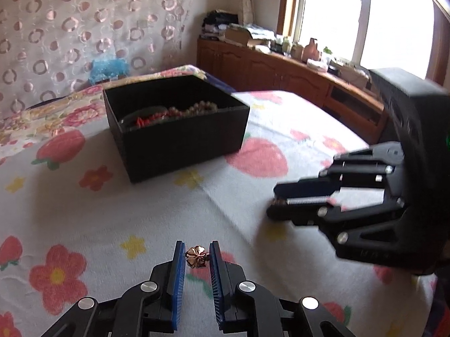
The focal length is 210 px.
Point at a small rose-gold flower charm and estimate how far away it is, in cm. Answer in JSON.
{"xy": [196, 257], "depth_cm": 12.1}
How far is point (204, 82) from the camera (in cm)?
23.5
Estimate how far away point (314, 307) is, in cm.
5.8
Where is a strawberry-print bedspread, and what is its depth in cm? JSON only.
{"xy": [97, 222], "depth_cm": 15.3}
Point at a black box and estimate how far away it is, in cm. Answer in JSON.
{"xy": [188, 143], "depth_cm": 18.1}
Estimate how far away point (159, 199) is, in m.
0.174
